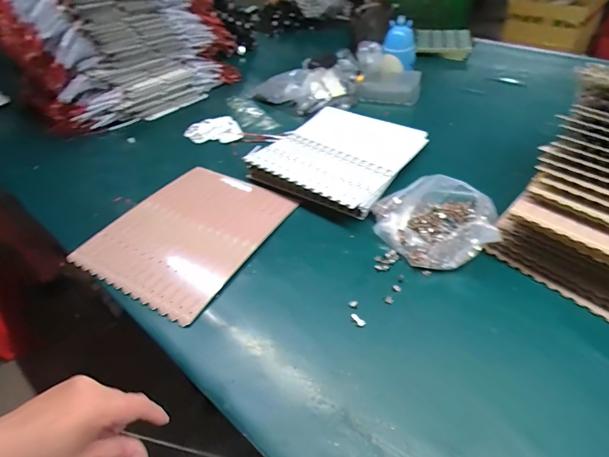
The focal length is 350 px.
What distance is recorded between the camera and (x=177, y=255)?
0.521 meters

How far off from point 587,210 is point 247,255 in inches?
17.63

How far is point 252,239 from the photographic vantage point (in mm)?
544

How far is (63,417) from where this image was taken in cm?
27.9

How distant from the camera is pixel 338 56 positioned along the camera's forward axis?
1.015m

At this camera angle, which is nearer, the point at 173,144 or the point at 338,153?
the point at 338,153

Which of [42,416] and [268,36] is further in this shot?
[268,36]

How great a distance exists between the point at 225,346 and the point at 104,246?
262mm

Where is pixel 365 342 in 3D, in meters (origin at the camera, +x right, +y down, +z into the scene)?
(0.074, 0.138, 0.428)

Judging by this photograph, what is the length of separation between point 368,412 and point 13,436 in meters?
0.305

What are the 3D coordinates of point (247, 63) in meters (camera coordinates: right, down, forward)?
(-0.198, -0.573, 1.228)

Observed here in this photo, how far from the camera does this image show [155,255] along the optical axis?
20.51 inches

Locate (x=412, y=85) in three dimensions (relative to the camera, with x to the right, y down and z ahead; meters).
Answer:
(0.270, -0.359, 0.886)

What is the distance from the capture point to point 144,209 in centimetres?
59.7

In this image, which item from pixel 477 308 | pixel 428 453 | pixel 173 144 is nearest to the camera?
pixel 428 453

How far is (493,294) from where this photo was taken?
0.466m

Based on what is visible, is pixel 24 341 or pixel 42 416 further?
pixel 24 341

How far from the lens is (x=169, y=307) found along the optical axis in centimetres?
45.9

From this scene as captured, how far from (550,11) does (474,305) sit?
231.9 cm

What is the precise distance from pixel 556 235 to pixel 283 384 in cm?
37.5

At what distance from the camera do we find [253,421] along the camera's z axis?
1.207ft

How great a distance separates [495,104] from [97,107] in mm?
944

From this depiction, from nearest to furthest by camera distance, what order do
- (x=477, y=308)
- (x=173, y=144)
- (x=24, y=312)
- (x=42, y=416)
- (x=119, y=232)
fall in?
(x=42, y=416) < (x=477, y=308) < (x=119, y=232) < (x=173, y=144) < (x=24, y=312)
